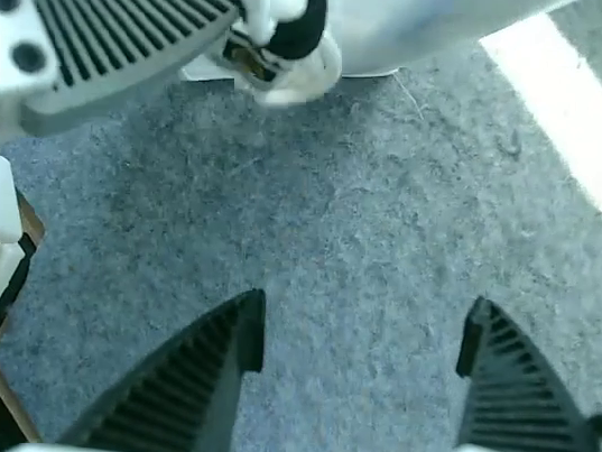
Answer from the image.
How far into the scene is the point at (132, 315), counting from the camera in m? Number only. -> 0.254
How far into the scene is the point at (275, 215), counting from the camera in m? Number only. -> 0.268
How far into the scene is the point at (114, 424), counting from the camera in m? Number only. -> 0.083
